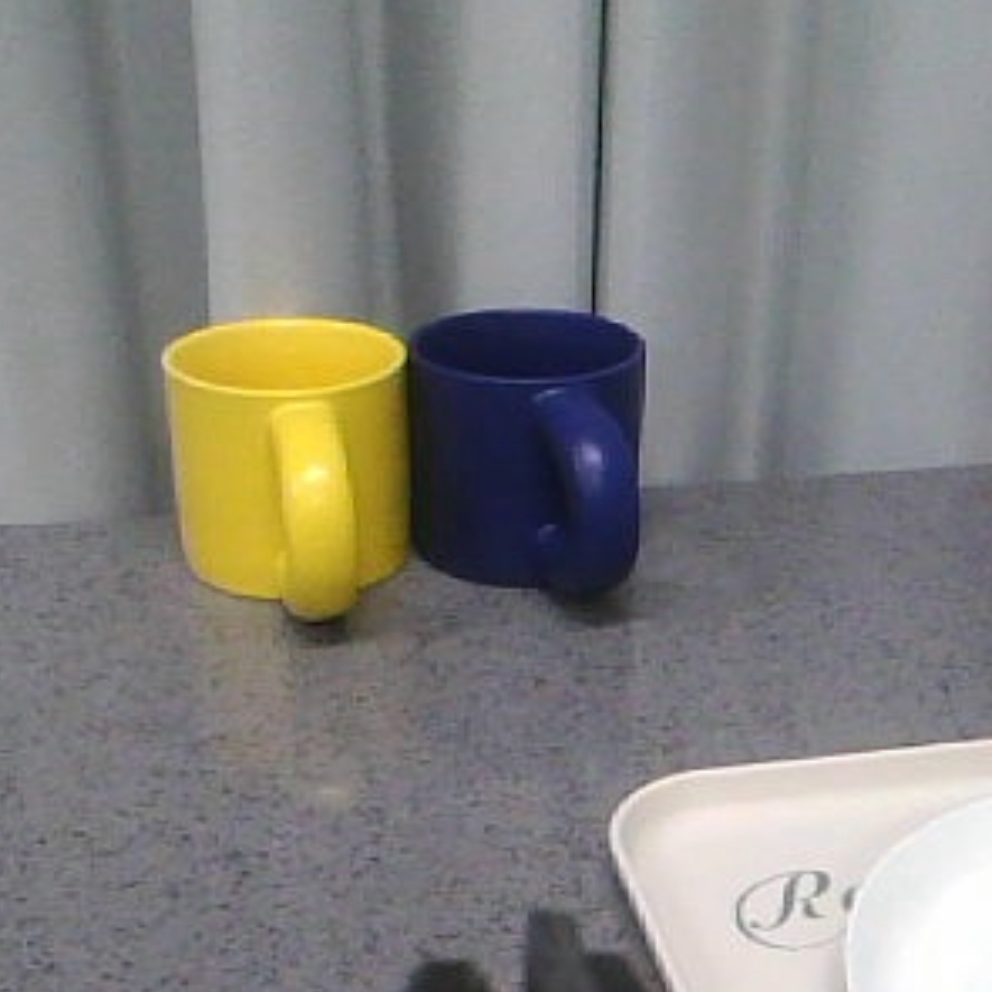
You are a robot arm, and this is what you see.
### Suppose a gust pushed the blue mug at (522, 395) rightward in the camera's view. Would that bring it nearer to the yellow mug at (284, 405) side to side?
no

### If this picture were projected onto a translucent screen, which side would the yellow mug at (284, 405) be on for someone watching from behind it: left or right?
right

